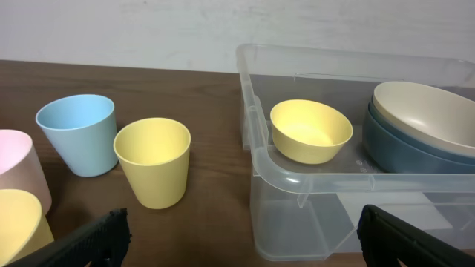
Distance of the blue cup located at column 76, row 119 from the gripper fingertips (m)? 0.304
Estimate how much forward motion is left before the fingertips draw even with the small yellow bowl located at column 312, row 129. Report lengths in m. 0.295
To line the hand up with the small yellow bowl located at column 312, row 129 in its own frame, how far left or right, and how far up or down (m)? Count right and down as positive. (0.123, 0.098)
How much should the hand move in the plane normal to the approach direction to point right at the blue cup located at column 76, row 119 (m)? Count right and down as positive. (-0.210, 0.047)
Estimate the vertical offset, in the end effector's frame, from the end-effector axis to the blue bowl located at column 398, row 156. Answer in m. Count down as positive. 0.090
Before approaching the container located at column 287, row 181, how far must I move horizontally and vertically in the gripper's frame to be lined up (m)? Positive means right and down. (0.032, 0.024)
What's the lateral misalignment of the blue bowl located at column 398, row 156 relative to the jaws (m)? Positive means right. 0.206
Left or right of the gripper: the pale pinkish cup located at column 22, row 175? left
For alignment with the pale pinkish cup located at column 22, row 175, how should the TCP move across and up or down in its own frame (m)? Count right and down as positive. (-0.192, 0.054)
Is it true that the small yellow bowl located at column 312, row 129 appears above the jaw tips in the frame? yes
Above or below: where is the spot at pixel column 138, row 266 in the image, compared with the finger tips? below
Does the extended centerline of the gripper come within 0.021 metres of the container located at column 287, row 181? no
